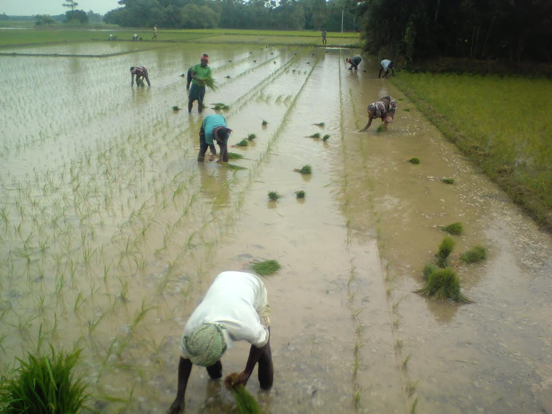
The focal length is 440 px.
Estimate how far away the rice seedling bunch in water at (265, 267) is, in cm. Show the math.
Endpoints: (250, 269), (280, 265)
Physical span ~ 25.6 cm
Span in pixels = sqrt((280 - 250)**2 + (269 - 265)**2) = 30 px
Depth = focal length * physical span / span in pixels = 440 * 25.6 / 30 = 375.5 cm
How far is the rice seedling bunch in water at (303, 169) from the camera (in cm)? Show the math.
Endpoints: (294, 169), (312, 169)
Physical span ~ 25.5 cm
Span in pixels = 312 - 294 = 18 px
Depth = focal length * physical span / span in pixels = 440 * 25.5 / 18 = 623.3 cm
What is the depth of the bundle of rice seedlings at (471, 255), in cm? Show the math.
Endpoints: (459, 258), (487, 252)
Physical span ~ 25.8 cm
Span in pixels = sqrt((487 - 459)**2 + (258 - 252)**2) = 29 px
Depth = focal length * physical span / span in pixels = 440 * 25.8 / 29 = 391.4 cm
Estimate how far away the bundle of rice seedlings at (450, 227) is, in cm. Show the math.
Endpoints: (441, 228), (463, 228)
Physical span ~ 22.7 cm
Span in pixels = 463 - 441 = 22 px
Depth = focal length * physical span / span in pixels = 440 * 22.7 / 22 = 454.0 cm
